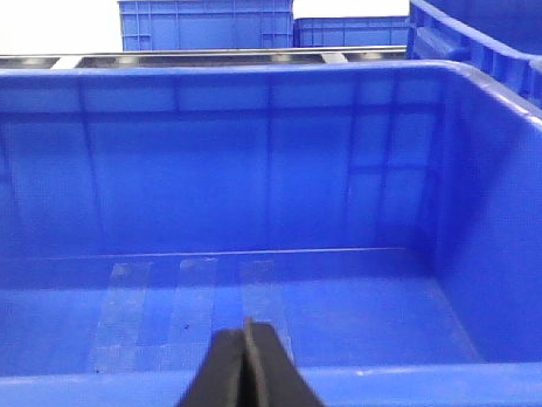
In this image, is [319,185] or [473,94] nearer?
[473,94]

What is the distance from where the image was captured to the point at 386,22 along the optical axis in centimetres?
120.1

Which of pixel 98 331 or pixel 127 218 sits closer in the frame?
pixel 98 331

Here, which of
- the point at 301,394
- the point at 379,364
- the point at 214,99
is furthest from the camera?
the point at 214,99

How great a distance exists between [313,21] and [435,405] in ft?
3.65

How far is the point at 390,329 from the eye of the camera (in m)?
0.38

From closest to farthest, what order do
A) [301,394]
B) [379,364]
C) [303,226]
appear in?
[301,394]
[379,364]
[303,226]

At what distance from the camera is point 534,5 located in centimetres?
71.6

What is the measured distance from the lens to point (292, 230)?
447mm

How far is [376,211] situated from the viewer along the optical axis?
1.471ft

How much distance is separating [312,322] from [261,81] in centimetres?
16.6

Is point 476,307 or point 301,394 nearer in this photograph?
point 301,394

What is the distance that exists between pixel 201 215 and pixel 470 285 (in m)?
0.20

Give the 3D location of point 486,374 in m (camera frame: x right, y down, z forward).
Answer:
(0.060, 0.048, 0.163)

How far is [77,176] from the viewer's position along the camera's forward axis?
1.343 feet

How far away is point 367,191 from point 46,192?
0.24 metres

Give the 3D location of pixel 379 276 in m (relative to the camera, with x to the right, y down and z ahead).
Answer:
(0.081, 0.055, 0.434)

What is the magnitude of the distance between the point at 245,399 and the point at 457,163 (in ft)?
1.13

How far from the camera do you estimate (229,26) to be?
104.5 cm

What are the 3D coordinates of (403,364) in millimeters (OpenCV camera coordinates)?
(81, 99, 356)

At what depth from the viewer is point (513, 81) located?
445 millimetres

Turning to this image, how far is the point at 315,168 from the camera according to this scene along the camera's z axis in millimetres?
427
